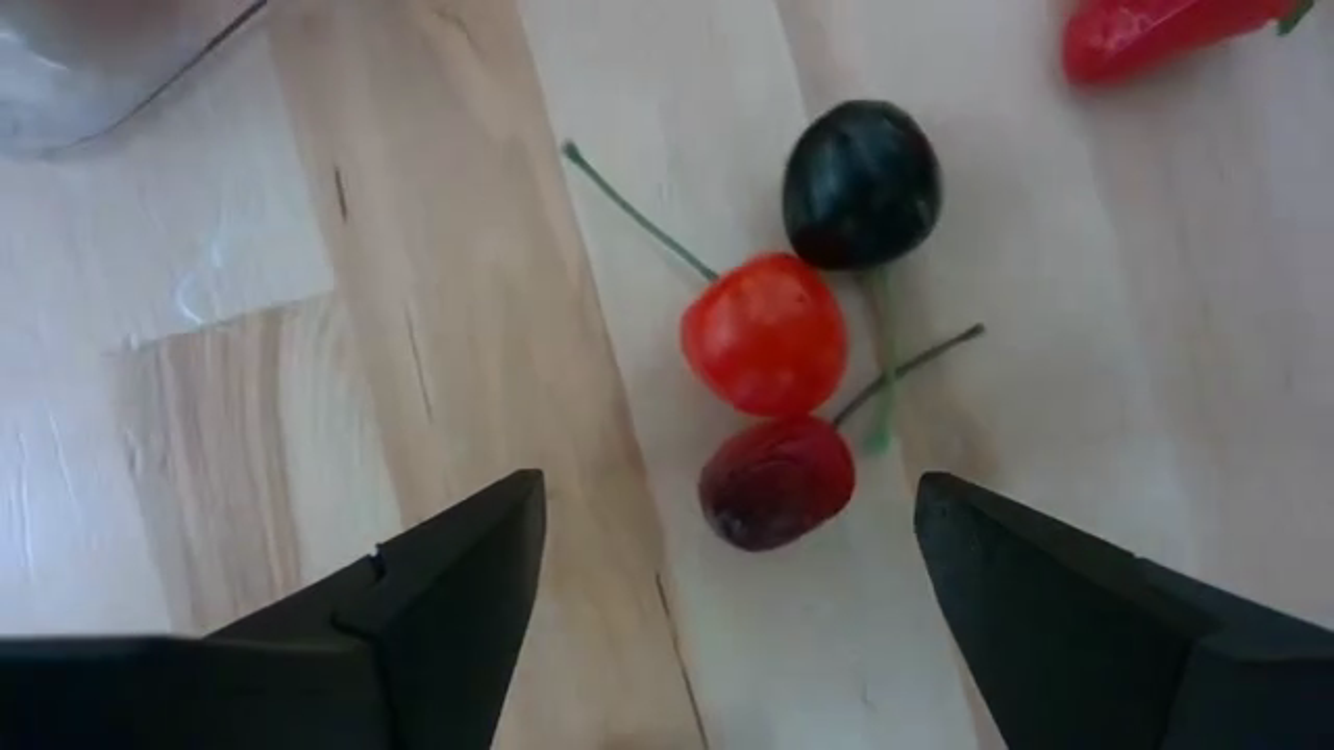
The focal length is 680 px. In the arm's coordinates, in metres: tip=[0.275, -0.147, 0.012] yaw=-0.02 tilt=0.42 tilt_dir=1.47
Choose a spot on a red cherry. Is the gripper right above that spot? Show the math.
Red cherry: pixel (780, 471)
Spot straight below the gripper: (734, 499)
Gap right in the picture ≈ 0.006 m
Gap up in the picture ≈ 0.004 m
Picture right, in the arm's axes = (cos(yaw), sin(yaw)) = (cos(-0.02), sin(-0.02)) = (1.000, -0.020)
Picture up, in the arm's axes = (-sin(yaw), cos(yaw)) = (0.020, 1.000)
Move = gap right × picture right + gap up × picture up = 0.006 × (1.000, -0.020) + 0.004 × (0.020, 1.000) = (0.006, 0.004) m
Target = tip + move = (0.275, -0.147) + (0.006, 0.004) = (0.281, -0.143) m
Distance to move = √(0.006² + 0.004²) = 0.007 m
Lined up (within 0.02 m)? 0.007 < 0.02, so yes
